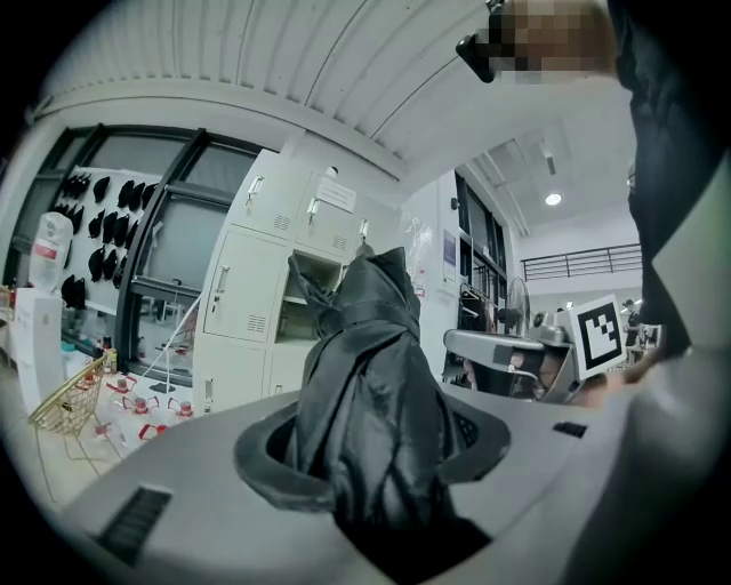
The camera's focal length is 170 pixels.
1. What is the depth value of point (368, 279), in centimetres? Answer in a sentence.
The distance from the camera to point (368, 279) is 11.5 centimetres.
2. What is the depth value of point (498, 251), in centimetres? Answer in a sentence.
The distance from the camera to point (498, 251) is 462.9 centimetres.
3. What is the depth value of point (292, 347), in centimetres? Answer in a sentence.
The distance from the camera to point (292, 347) is 69.1 centimetres.
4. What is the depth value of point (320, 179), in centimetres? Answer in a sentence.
The distance from the camera to point (320, 179) is 81.3 centimetres.
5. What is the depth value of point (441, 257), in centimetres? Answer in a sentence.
The distance from the camera to point (441, 257) is 209.8 centimetres.
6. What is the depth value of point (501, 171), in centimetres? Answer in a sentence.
The distance from the camera to point (501, 171) is 344.4 centimetres.
